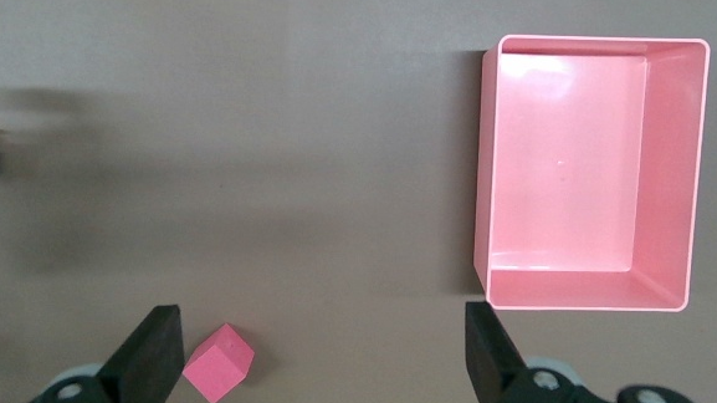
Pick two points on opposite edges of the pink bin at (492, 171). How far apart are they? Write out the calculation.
Real size ≈ 25.7 cm
Edges: (478, 169), (697, 178)
Size in the image = √((697 − 478)² + (178 − 169)²) = 219 px
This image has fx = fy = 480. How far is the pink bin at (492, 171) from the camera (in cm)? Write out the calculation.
Depth = focal length × real size ÷ size in the image = 480 × 25.7 ÷ 219 = 56.3 cm
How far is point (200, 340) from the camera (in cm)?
67.9
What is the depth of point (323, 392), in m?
0.686
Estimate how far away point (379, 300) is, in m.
0.672
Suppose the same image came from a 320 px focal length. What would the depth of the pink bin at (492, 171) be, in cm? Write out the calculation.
Depth = focal length × real size ÷ size in the image = 320 × 25.7 ÷ 219 = 37.6 cm
